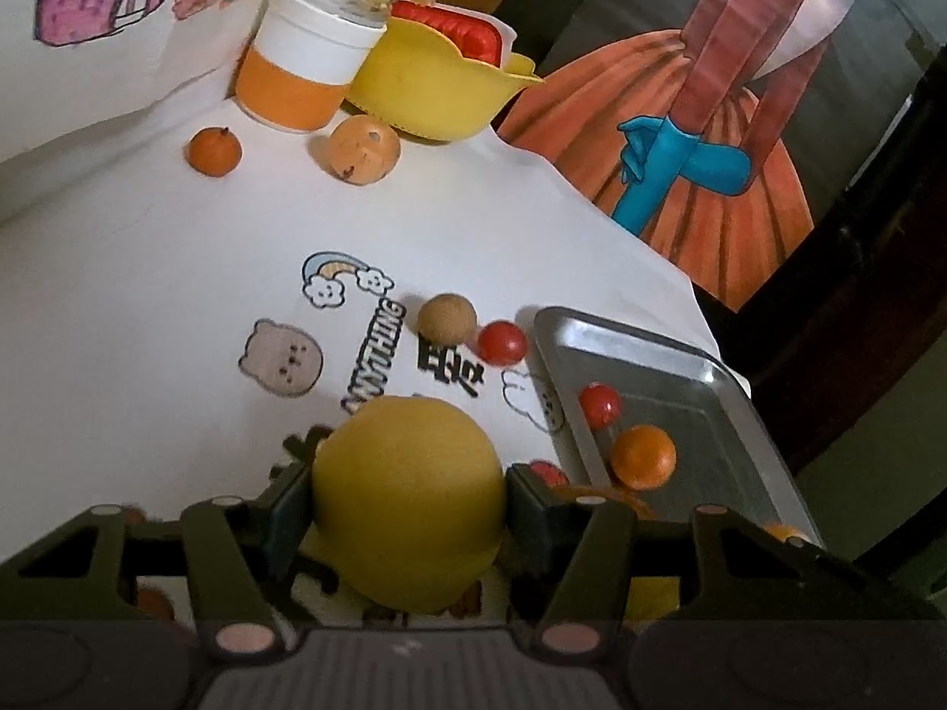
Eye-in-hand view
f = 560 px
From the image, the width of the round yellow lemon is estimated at 50mm.
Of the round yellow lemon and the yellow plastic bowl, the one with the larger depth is the yellow plastic bowl.
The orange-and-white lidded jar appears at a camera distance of 314mm.
